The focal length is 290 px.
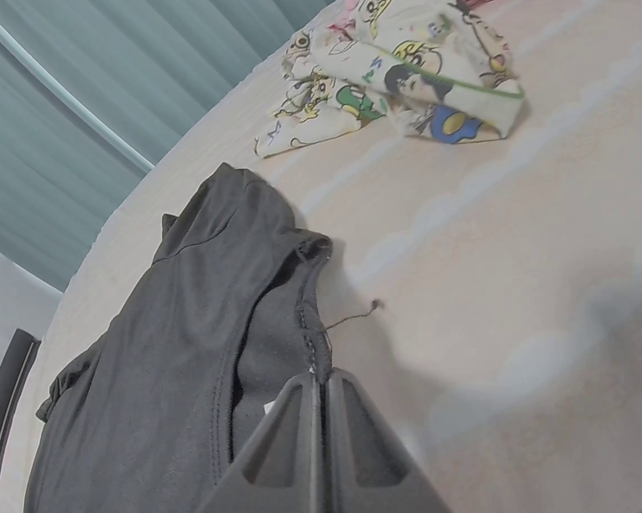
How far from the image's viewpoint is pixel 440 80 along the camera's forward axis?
0.121 m

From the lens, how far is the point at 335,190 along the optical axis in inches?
7.55

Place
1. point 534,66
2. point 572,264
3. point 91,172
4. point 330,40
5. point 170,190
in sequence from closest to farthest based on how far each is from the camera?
point 572,264 < point 534,66 < point 330,40 < point 170,190 < point 91,172

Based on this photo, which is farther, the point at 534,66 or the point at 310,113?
the point at 310,113

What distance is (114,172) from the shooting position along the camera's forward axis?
4.618 ft

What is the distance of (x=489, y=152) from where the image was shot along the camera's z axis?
13.0cm

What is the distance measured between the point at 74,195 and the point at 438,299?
2.110m

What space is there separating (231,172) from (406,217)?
21.9 cm

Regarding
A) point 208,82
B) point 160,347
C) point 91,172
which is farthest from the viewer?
point 91,172

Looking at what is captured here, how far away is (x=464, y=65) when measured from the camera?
4.93 inches

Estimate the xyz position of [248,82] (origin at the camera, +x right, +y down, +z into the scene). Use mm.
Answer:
(-224, -534, 782)

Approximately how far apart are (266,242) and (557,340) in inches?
6.41

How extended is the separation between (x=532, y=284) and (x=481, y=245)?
0.087 feet

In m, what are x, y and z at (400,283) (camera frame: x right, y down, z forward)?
(0.035, 0.012, 0.127)

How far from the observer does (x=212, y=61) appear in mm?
1146

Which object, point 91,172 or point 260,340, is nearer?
point 260,340

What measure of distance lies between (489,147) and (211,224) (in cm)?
23.6

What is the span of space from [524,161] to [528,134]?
0.020 m

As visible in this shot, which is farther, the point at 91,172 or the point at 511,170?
the point at 91,172

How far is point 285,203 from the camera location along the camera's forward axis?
0.205 meters

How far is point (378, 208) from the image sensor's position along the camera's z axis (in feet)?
0.521

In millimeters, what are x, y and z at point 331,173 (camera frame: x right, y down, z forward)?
(8, -60, 206)

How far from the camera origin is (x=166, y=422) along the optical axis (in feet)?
0.499
